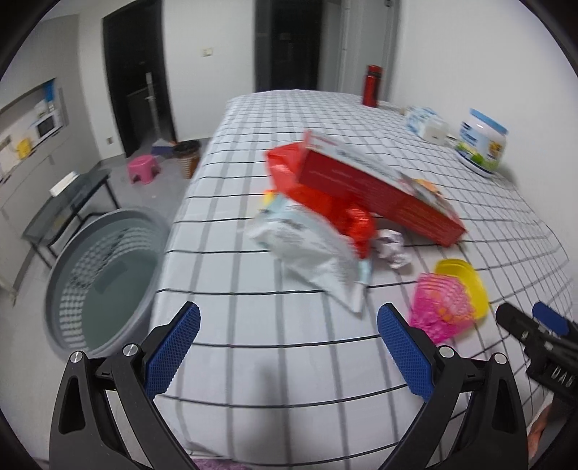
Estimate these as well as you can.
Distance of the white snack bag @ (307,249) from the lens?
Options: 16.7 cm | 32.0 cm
16.7 cm
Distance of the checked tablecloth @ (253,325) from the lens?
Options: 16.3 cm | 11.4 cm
16.3 cm
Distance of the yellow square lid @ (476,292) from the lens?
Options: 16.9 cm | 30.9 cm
16.9 cm
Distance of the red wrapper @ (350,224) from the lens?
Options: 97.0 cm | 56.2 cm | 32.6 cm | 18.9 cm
18.9 cm
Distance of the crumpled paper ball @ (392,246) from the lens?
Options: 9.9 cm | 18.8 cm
18.8 cm
